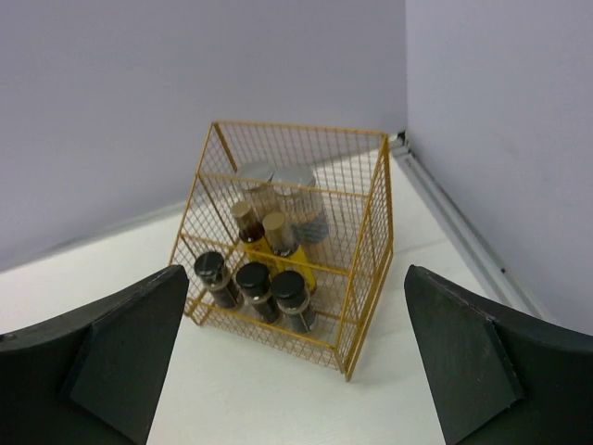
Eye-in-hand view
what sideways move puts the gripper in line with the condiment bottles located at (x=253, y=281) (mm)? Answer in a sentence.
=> For the fingers to line up with the condiment bottles located at (x=253, y=281), the hand should shift 49 mm to the left.
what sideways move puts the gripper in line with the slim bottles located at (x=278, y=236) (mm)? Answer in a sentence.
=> For the fingers to line up with the slim bottles located at (x=278, y=236), the hand should shift 19 mm to the left.
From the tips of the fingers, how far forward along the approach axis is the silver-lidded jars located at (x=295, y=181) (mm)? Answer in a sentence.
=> Depth-wise, along the approach, the silver-lidded jars located at (x=295, y=181) lie in front of the fingers by 264 mm.
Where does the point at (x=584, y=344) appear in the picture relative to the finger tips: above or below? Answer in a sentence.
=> In the picture, the point at (x=584, y=344) is below the finger tips.
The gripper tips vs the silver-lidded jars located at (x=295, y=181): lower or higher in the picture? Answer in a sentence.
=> In the picture, the gripper tips appear lower than the silver-lidded jars located at (x=295, y=181).
